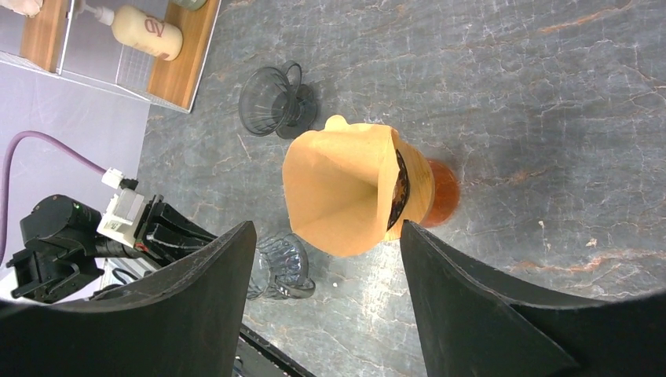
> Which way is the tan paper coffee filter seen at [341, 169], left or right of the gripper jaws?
Right, judging by the image.
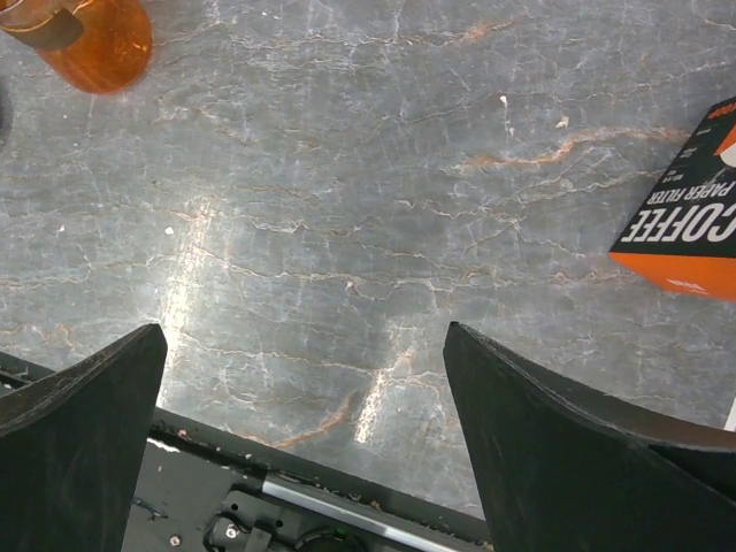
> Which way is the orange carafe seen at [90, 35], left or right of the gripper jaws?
Left, judging by the image.
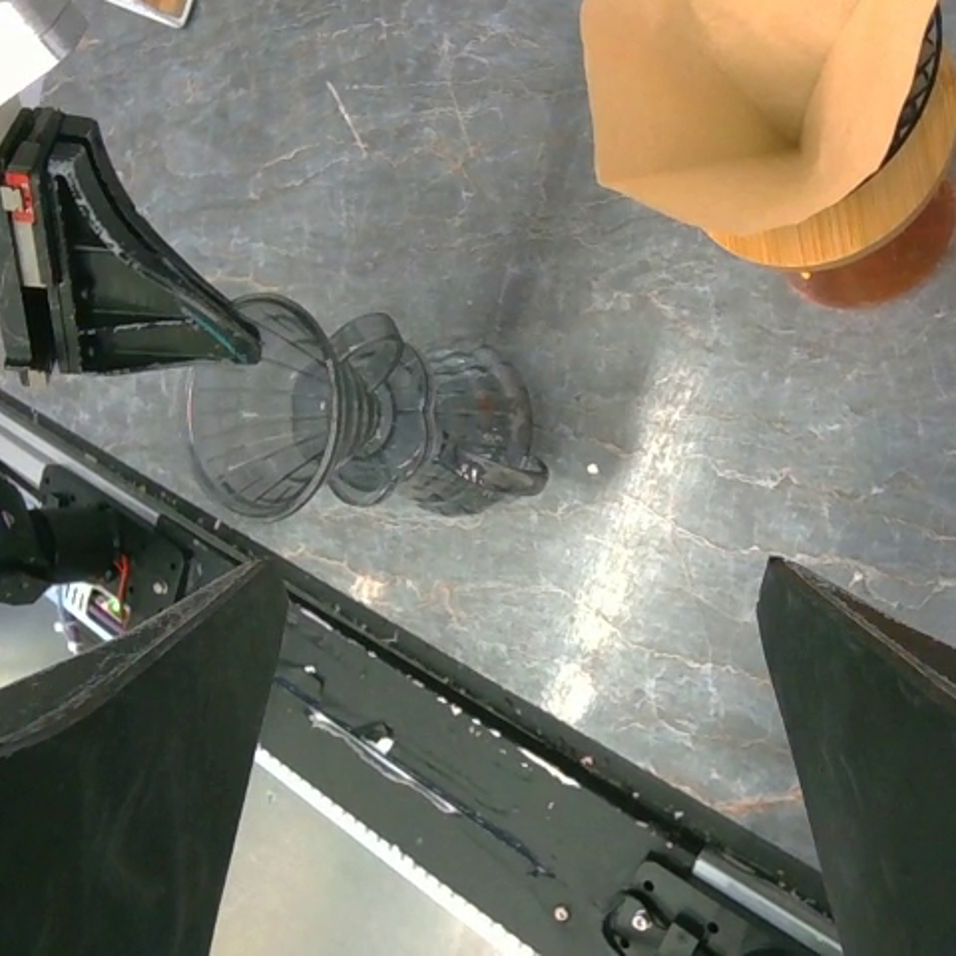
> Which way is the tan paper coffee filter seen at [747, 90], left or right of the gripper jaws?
Right, judging by the image.
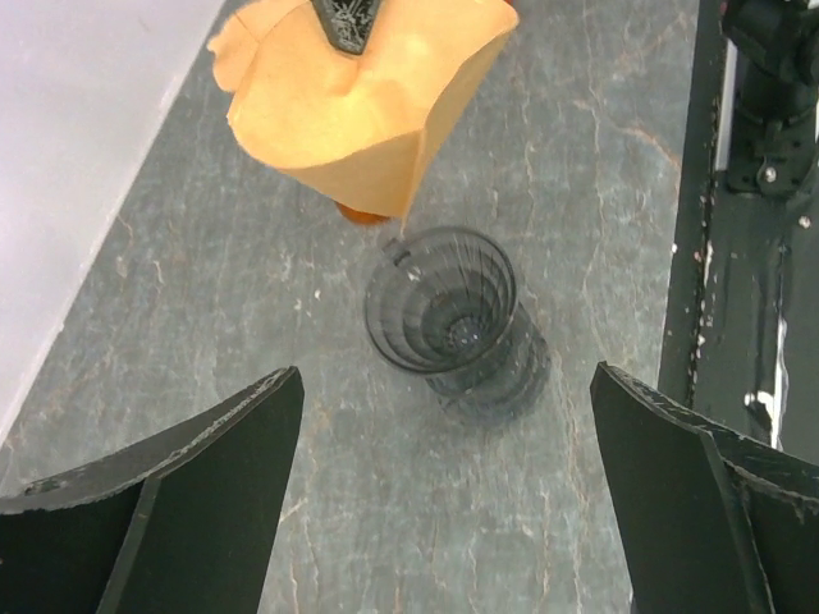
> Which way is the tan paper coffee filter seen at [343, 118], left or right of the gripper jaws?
Left, judging by the image.
